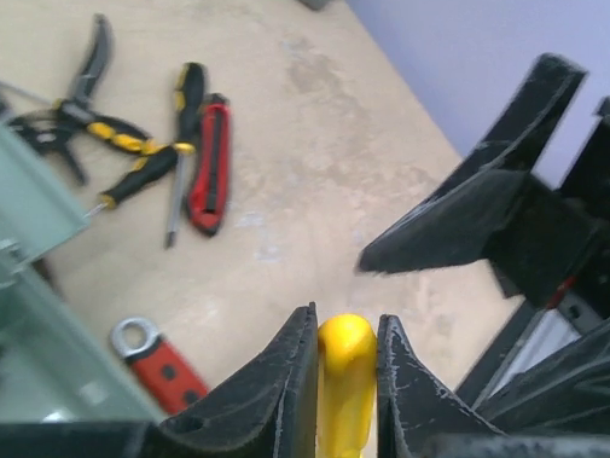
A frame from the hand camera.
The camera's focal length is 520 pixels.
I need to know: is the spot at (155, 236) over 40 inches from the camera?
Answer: no
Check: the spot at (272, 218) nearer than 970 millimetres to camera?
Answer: yes
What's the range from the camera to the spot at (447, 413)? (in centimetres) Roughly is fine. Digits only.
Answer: 8
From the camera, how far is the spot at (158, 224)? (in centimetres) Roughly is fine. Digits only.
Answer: 49
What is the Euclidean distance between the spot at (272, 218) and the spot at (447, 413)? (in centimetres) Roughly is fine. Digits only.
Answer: 48
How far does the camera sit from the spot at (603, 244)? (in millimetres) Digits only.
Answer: 201
